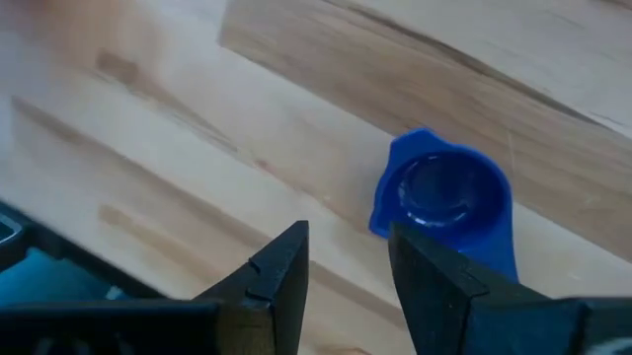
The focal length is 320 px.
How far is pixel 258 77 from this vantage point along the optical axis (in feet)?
0.514

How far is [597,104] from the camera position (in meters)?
0.128

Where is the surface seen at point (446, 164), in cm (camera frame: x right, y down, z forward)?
(5.4, -0.6, 13.8)

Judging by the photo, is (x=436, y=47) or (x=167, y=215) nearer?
(x=436, y=47)

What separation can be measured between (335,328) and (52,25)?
0.798ft

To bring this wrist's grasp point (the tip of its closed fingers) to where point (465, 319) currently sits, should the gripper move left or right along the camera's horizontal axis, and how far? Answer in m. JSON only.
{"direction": "right", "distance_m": 0.017}

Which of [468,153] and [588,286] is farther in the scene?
[588,286]

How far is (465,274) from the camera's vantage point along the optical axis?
6.8cm

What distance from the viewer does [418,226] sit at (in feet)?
0.495

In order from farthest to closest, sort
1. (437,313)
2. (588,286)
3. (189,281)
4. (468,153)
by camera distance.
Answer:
1. (189,281)
2. (588,286)
3. (468,153)
4. (437,313)

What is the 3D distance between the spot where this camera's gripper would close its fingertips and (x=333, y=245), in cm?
7.8

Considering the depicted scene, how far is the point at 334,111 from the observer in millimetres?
155

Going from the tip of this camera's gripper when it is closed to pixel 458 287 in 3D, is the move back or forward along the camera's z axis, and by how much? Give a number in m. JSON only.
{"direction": "back", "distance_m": 0.046}

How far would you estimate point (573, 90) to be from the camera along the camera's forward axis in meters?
0.128

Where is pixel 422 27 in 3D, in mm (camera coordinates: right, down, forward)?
(41, -63, 132)

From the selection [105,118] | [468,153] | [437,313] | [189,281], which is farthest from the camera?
[189,281]

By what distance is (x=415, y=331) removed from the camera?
8.4 centimetres

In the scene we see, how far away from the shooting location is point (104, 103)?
0.184 metres

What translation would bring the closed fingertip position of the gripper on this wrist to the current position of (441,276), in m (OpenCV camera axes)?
(0.015, 0.003, -0.040)

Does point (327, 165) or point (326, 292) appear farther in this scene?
point (326, 292)

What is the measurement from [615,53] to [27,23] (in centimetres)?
28.3

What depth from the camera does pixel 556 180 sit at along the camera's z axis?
0.142 meters

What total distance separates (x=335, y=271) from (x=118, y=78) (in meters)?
0.165

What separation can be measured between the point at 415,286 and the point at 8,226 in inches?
11.26

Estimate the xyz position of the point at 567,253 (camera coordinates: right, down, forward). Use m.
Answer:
(0.119, 0.037, 0.154)

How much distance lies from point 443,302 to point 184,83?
16.0 cm

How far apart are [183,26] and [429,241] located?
15.0 centimetres
